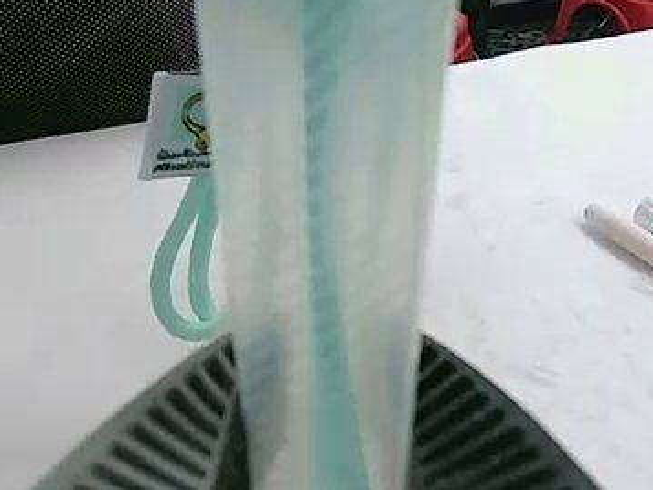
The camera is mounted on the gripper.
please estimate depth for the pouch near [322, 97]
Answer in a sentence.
Measured from the camera, the pouch near [322, 97] is 12.5 centimetres away.

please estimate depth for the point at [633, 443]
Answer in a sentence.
Measured from the camera, the point at [633, 443] is 27.1 centimetres away.

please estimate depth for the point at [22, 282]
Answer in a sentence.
Measured from the camera, the point at [22, 282] is 36.6 centimetres away.

